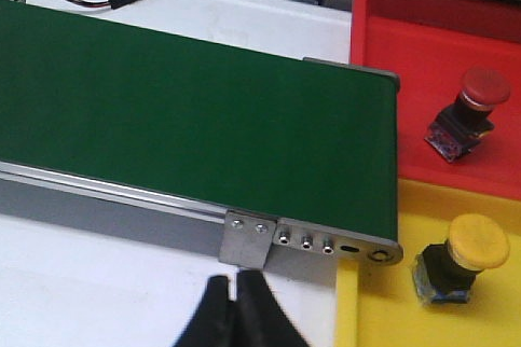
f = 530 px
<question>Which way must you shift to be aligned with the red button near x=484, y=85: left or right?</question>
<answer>Right, judging by the image.</answer>
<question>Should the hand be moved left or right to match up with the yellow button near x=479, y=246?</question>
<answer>Right, as far as I can tell.</answer>
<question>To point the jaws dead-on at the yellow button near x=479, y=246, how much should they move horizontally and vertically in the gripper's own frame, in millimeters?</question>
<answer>Move the gripper 148 mm right and 88 mm down.</answer>
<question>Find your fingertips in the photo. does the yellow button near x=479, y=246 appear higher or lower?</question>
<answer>The yellow button near x=479, y=246 is higher in the photo.</answer>
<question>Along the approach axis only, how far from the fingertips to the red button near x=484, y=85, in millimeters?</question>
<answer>Still 310 mm.</answer>
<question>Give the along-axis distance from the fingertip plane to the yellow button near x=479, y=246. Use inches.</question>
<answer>7.6 in in the pointing direction.</answer>
